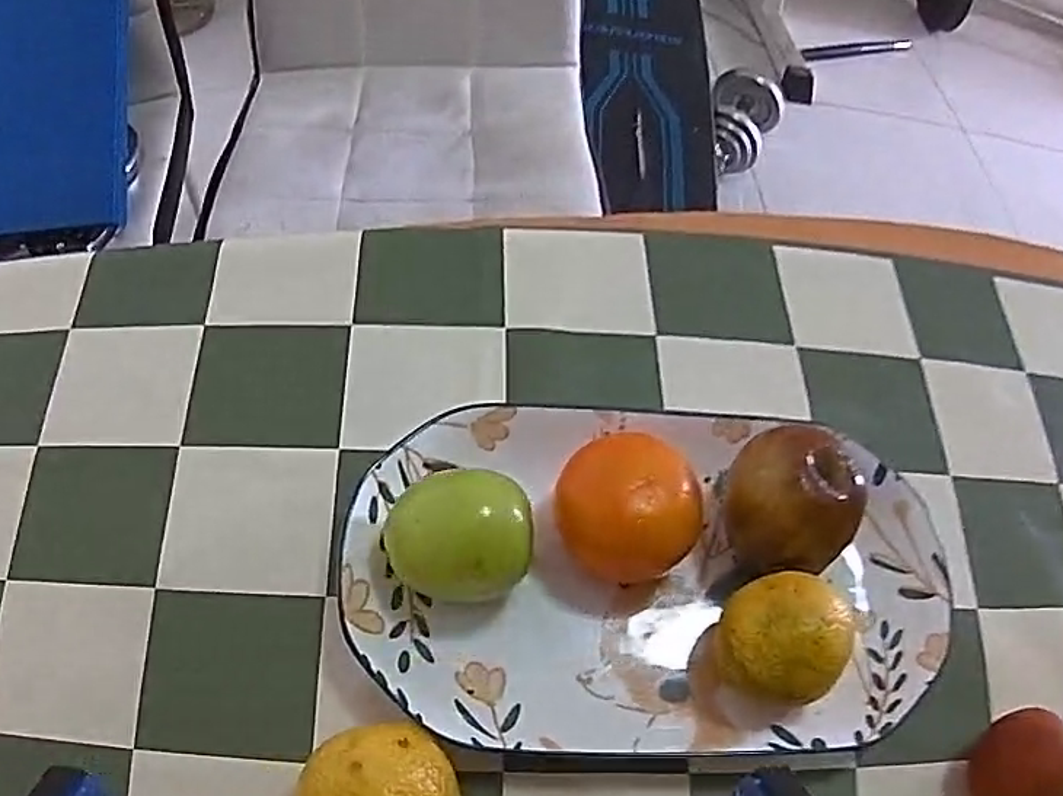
### Which way must the green fruit at pixel (459,533) move to reach the orange at pixel (628,507), left or right?
right

### With respect to the orange at pixel (628,507), what is the relative position of the flowered plate at pixel (580,665) along the camera's left/right, up/down and forward/back axes? Measure in centimeters. Round it. Positive means left and down and forward.
(2, 7, 2)

### On screen, must the green fruit at pixel (459,533) move down or up to reach the flowered plate at pixel (580,665)?
down

### Does the green fruit at pixel (459,533) stay within the width that fits between gripper fingers opened to 10cm?
Yes.

### is the orange at pixel (628,507) narrow enough for a gripper opening of 8cm?
Yes.

